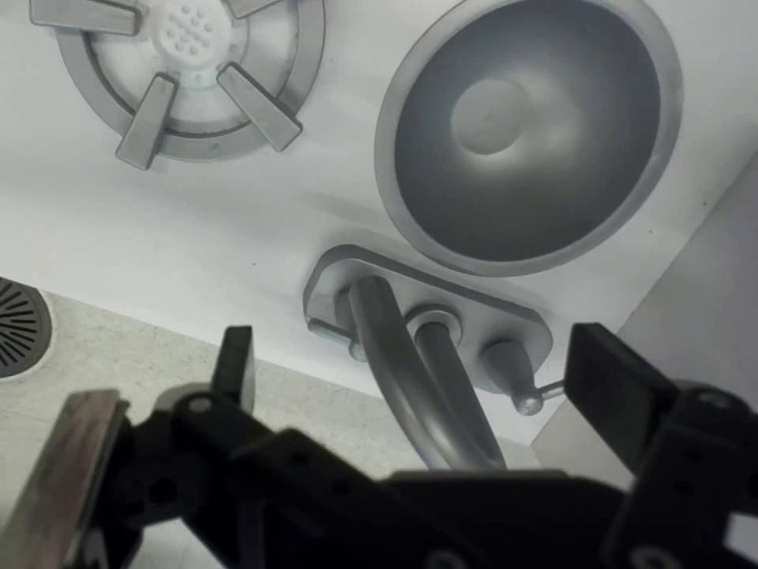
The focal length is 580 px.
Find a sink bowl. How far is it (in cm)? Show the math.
Position in the image: (528, 123)
Opposite edges: (376, 138), (676, 138)
Span in the image = 676 - 376 = 300 px
Physical span ~ 16.1 cm
Depth = focal length * physical span / span in the image = 580 * 16.1 / 300 = 31.1 cm
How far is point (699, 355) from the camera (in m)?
0.305
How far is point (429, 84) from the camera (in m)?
0.301
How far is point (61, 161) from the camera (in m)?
0.320
